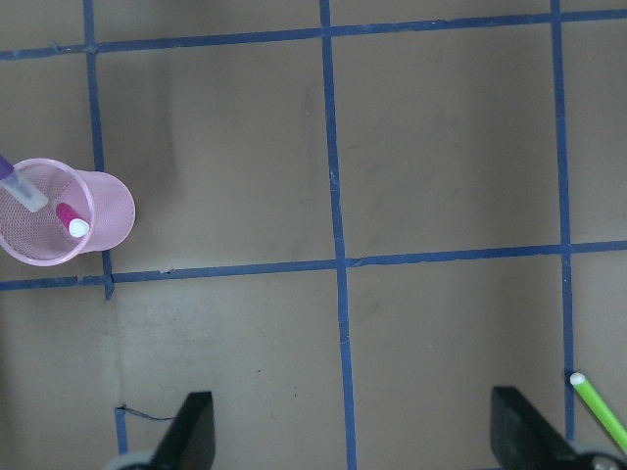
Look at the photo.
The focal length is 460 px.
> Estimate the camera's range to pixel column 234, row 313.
48.4 cm
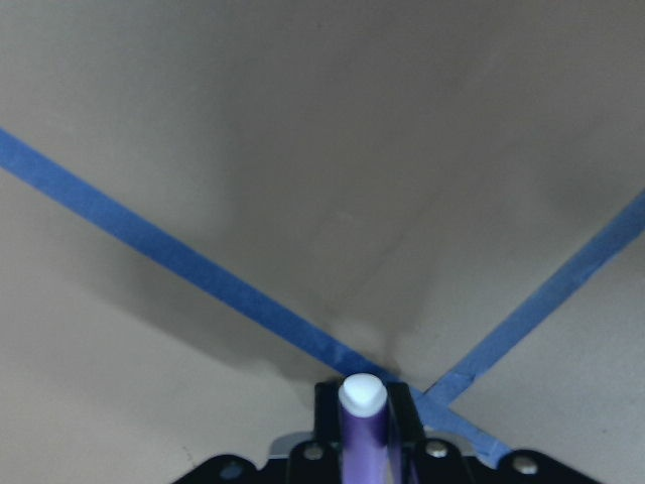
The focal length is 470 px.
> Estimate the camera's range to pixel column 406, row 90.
13.5 cm
